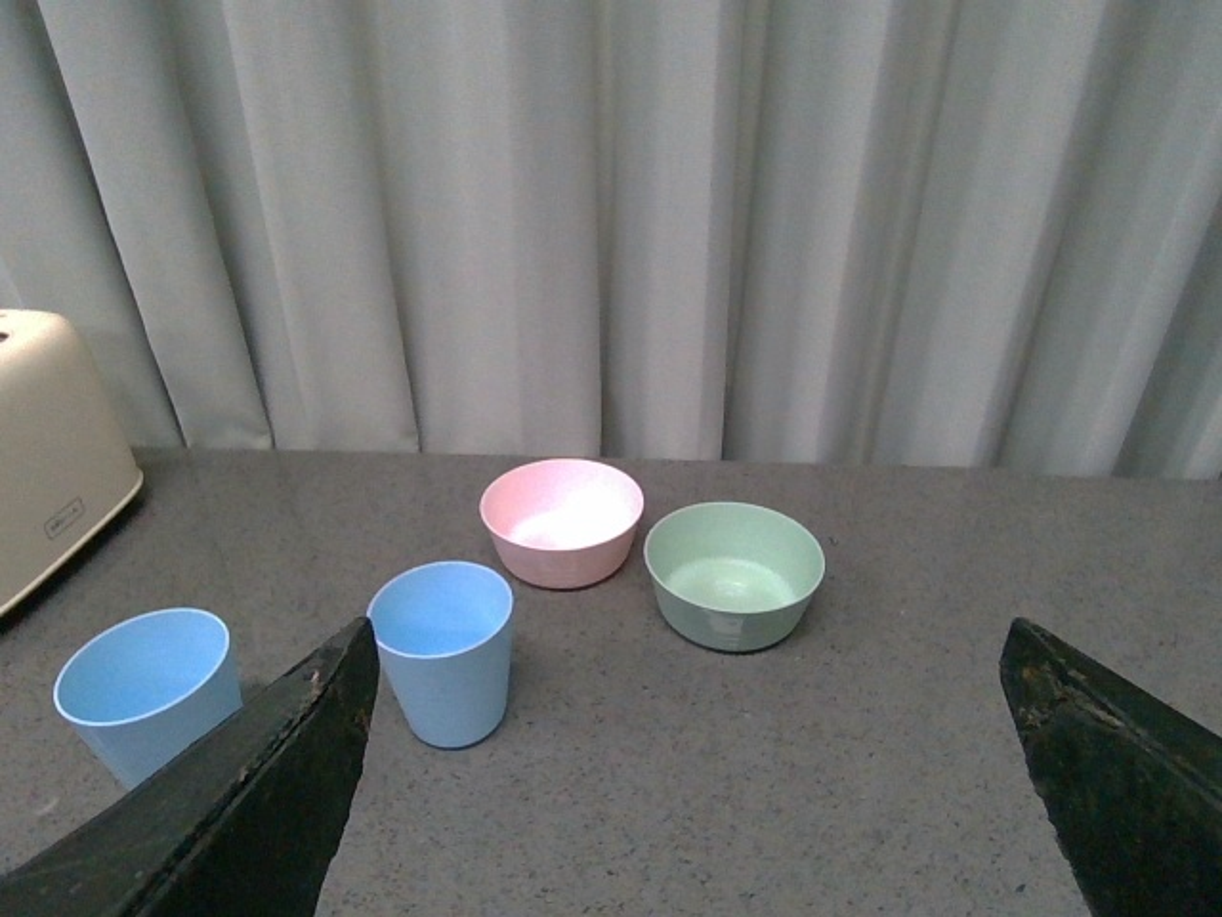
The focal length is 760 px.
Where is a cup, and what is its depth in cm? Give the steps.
Location: (443, 616)
Opposite edges: (428, 564), (476, 741)
Span in pixels = √((476 − 428)² + (741 − 564)²) = 183 px
True span ≈ 10.2 cm
Depth = focal length × true span / span in pixels = 760 × 10.2 / 183 = 42.4 cm
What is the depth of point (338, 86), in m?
0.541
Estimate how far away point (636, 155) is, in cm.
58.9
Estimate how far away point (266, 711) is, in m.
0.079
